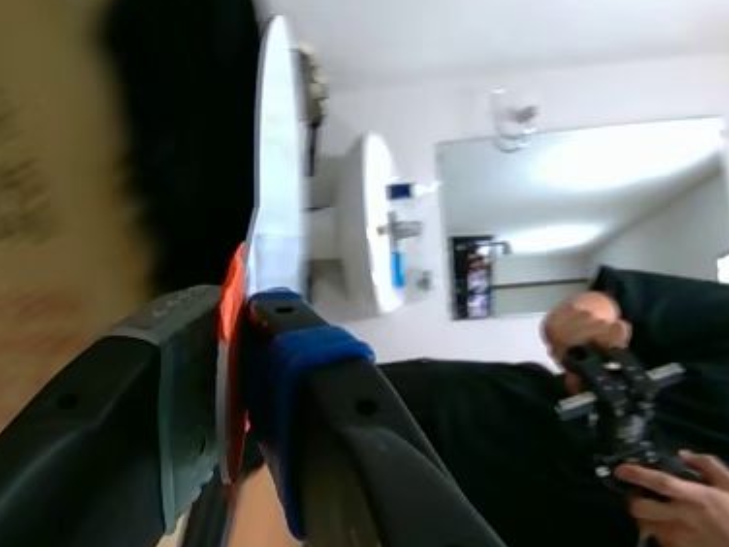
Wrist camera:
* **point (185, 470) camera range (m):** 0.1
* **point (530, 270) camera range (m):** 2.6
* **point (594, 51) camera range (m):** 2.3
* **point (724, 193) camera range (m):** 2.3
